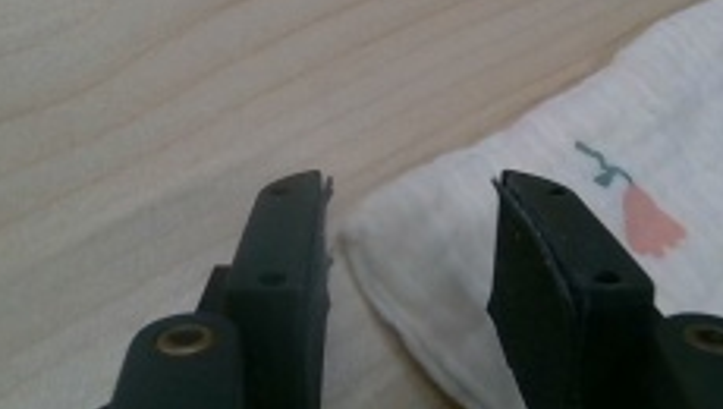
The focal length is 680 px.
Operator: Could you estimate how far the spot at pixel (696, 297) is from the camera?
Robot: That's 129 millimeters.
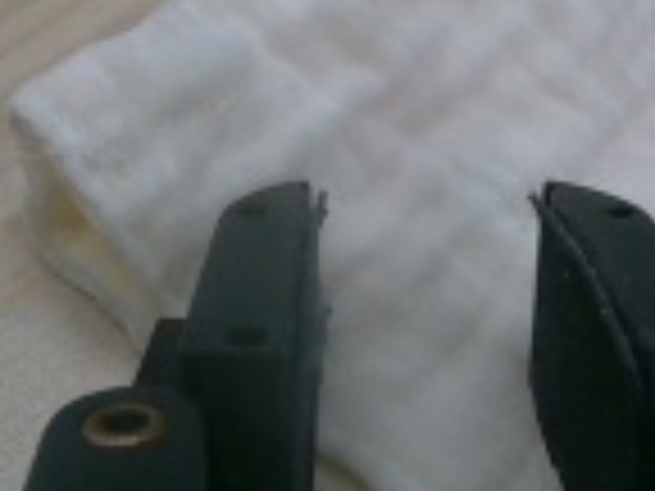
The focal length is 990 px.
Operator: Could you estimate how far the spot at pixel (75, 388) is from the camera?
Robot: That's 110 millimeters.
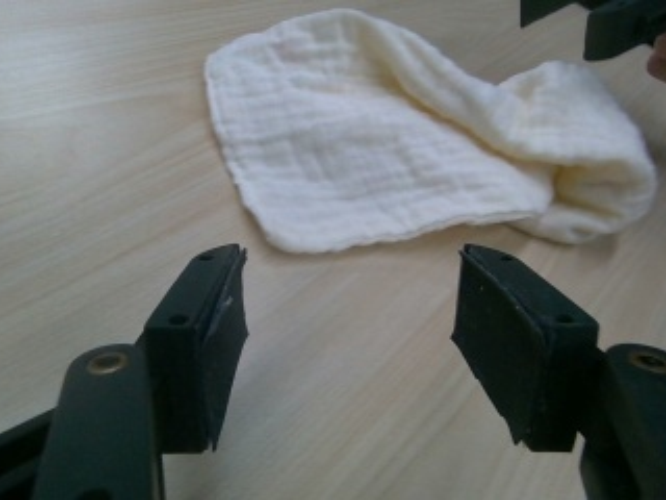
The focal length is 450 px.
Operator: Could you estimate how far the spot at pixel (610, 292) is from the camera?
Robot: That's 219 millimeters.
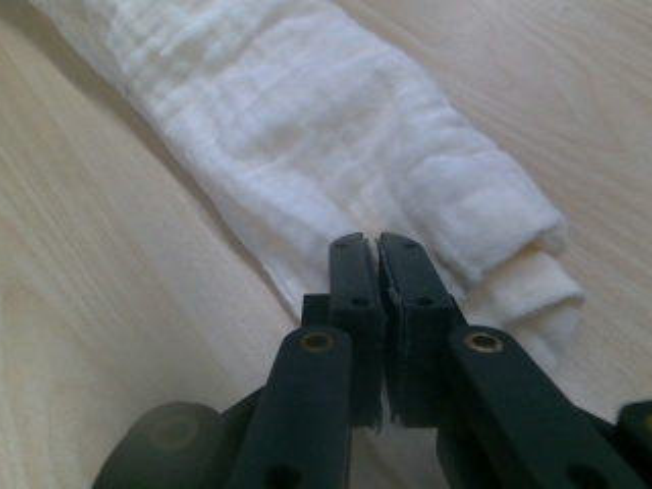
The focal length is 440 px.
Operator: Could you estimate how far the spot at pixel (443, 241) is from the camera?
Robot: That's 96 millimeters.
